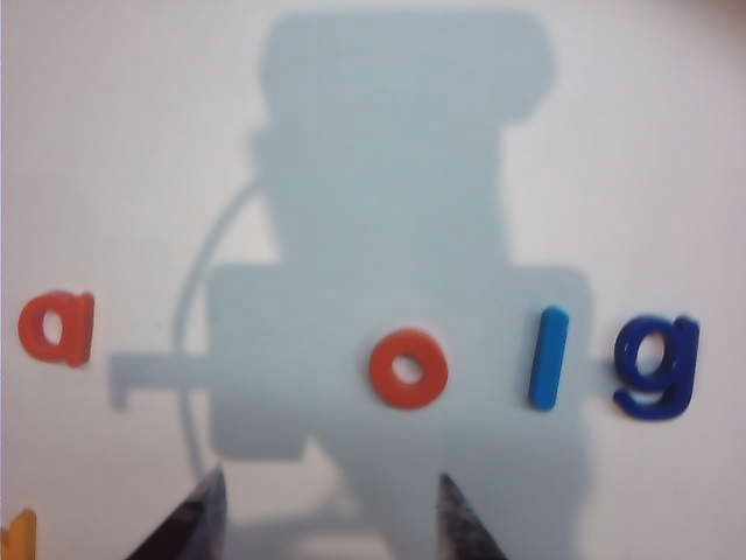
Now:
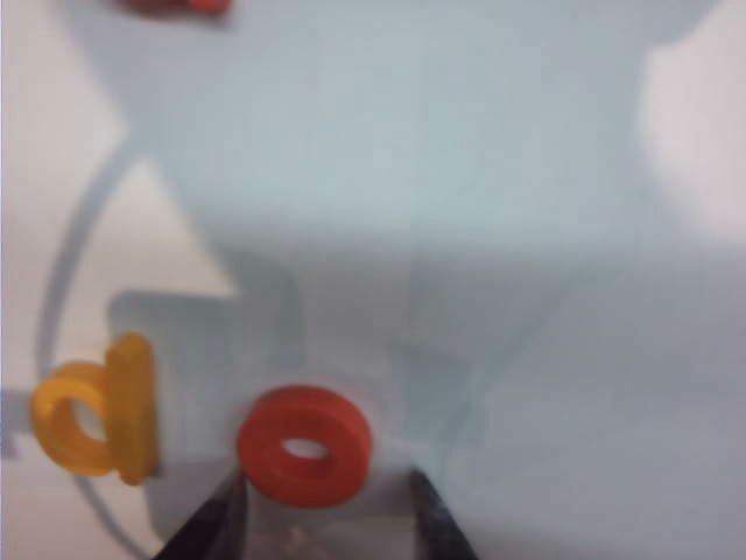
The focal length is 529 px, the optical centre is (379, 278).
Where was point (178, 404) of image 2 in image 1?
[57, 538]
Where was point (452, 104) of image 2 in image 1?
[195, 393]
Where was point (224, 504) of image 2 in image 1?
on the gripper
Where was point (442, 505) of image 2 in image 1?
on the gripper
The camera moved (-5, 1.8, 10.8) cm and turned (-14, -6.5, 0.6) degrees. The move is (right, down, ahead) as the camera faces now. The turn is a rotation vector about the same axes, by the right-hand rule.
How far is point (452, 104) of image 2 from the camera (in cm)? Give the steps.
Same point in image 1: (195, 393)
Lens distortion: small
Corrected for the turn = (195, 393) rotated by (14, 6.5, -0.6) degrees = (264, 262)
Parallax in x = 264 - 452 = -188 px
Pixels from centre = 264 - 379 = -115 px
Depth = (focal length × move right - pixels from centre × move ahead) / parallax = (529 × (-5) - (-115) × 10.8) / (-188) = (-2645 - (-1242)) / (-188) = -1403 / (-188) = 7.5 cm
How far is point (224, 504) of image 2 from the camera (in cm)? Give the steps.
Same point in image 1: it moves with the camera, so can't triangulate
Depth by eye ≈ 8.4 cm
